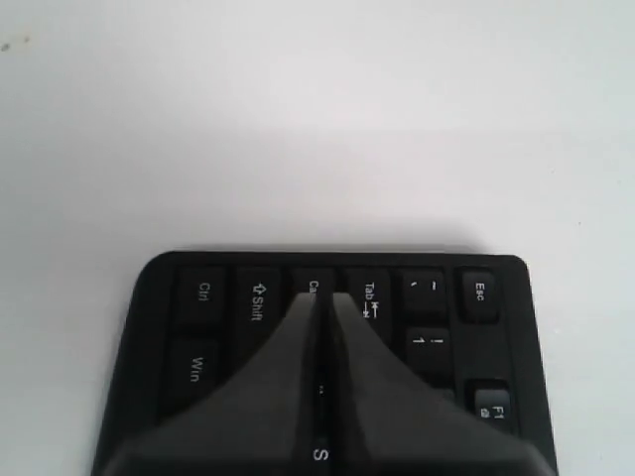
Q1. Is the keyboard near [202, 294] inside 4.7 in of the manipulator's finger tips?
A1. Yep

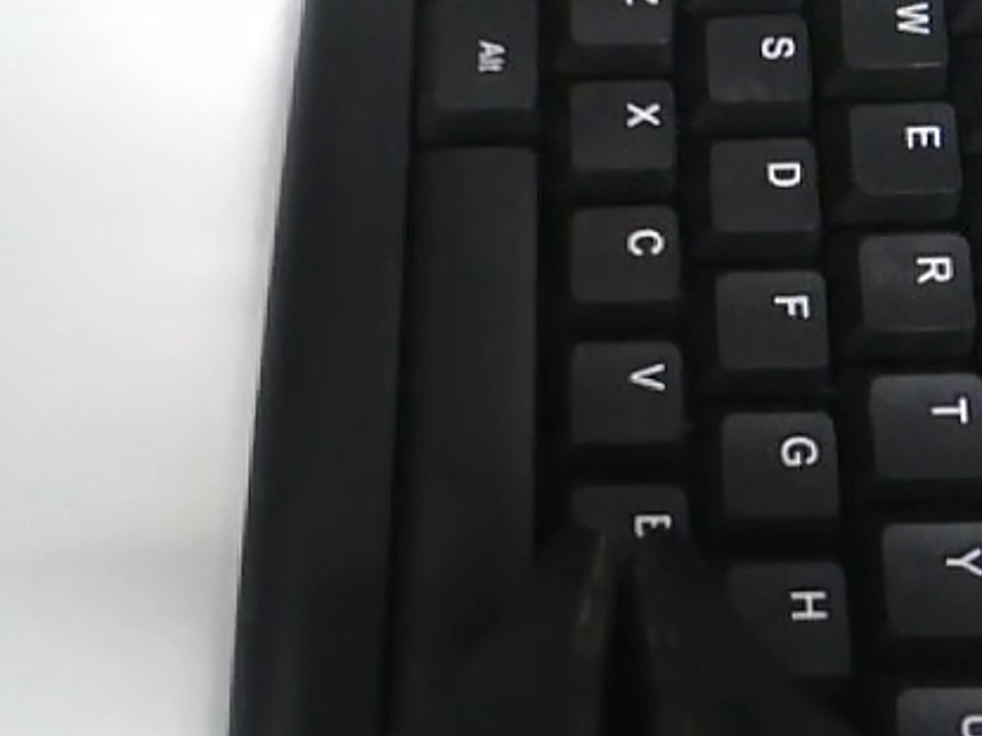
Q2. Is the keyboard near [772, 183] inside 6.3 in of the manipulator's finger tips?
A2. Yep

